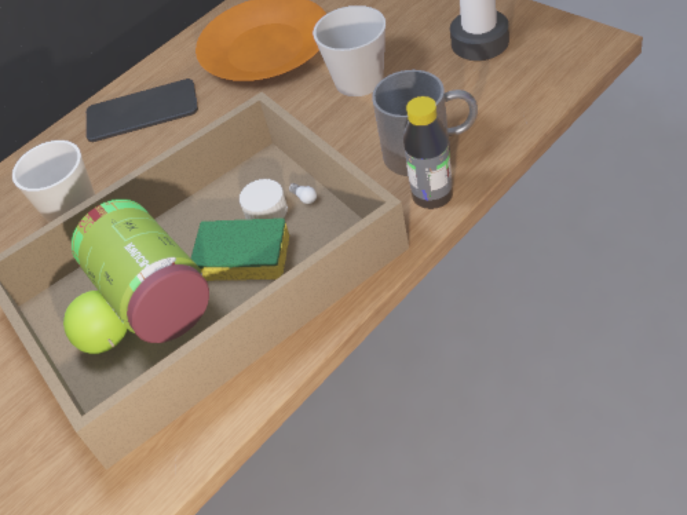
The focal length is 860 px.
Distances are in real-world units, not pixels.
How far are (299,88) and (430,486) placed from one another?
0.849 metres

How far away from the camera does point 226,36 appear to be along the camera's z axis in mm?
1220

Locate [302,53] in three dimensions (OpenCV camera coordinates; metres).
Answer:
(-0.057, -0.283, 1.168)

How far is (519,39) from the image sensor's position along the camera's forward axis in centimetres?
112.1

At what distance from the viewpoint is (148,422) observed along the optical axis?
2.687 feet

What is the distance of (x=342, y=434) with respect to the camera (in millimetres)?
1726

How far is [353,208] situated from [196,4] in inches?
27.35

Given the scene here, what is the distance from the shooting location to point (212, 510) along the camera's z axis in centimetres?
167.0

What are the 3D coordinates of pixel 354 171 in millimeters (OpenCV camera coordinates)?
(12, -92, 911)

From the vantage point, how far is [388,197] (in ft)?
2.886

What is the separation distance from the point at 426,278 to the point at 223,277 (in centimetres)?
104.7

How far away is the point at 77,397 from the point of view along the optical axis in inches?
34.43

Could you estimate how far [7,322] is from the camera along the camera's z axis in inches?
37.64

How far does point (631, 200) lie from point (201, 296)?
140.3cm
